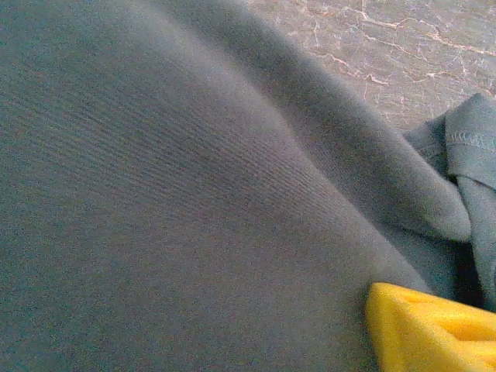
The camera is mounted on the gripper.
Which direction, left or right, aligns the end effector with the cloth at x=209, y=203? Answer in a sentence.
Aligning the TCP with the cloth at x=209, y=203 requires a shift to the left.

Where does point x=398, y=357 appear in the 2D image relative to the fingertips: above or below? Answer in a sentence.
In the 2D image, point x=398, y=357 is below the fingertips.

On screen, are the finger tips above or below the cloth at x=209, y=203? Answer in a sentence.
In the photo, the finger tips are below the cloth at x=209, y=203.

